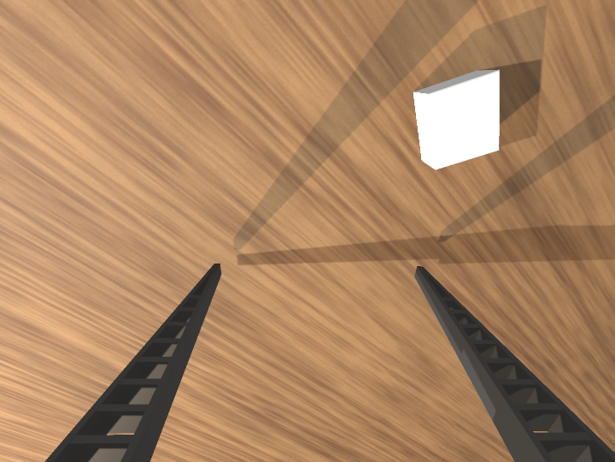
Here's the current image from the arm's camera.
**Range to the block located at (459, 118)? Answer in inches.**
3.9 in

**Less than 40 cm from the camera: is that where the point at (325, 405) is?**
Yes

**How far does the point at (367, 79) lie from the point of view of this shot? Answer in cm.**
10.5 cm

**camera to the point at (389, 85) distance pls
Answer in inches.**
4.2 in

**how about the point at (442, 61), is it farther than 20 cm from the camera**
No

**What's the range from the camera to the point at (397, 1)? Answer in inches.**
3.7 in

